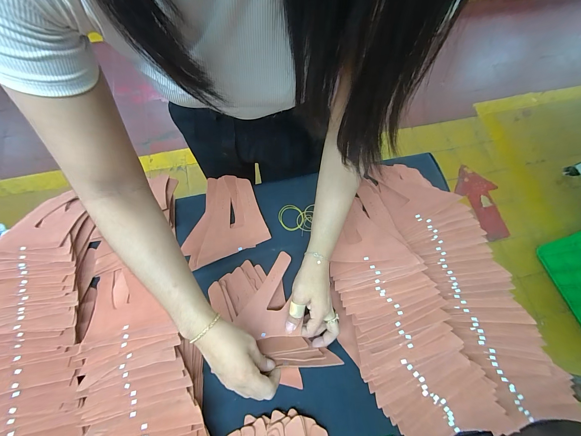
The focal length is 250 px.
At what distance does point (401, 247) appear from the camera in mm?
444

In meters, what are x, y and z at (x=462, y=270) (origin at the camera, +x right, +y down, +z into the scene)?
(0.308, 0.095, 0.442)

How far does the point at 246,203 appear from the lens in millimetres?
530

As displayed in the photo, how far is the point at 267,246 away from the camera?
0.51 metres

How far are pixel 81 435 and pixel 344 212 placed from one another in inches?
20.08

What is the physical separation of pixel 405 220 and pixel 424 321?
0.604ft

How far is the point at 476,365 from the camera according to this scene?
386 millimetres

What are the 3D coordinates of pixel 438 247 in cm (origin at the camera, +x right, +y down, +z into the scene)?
(27.7, 5.6, 46.3)

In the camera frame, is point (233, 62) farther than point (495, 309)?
No

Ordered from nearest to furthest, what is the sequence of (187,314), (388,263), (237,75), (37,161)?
1. (237,75)
2. (187,314)
3. (388,263)
4. (37,161)

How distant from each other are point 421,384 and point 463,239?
25.8cm

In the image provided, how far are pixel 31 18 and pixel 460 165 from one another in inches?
69.71

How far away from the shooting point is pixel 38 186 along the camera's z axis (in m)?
1.31

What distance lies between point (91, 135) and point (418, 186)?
1.814ft

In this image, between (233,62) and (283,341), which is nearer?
(233,62)

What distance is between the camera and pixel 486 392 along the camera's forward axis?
15.14 inches

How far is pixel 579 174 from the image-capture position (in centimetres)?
135.5

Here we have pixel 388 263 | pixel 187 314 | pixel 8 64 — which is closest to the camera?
pixel 8 64

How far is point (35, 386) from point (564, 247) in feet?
6.12

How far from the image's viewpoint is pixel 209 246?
49.7 cm

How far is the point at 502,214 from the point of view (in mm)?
1433

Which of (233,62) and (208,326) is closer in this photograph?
(233,62)

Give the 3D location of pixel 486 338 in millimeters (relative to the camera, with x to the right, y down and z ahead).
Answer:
(327, 201, 410)
